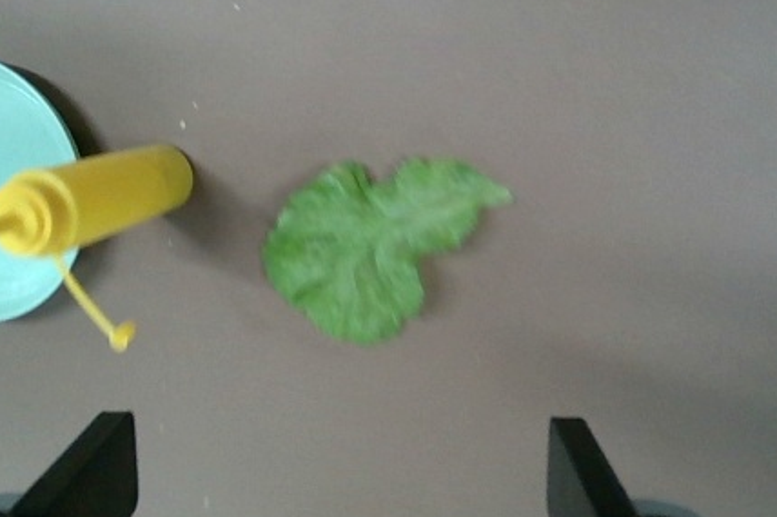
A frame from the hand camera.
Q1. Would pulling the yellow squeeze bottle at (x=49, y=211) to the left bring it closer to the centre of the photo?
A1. no

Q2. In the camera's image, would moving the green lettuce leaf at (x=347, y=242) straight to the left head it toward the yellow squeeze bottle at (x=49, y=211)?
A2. yes

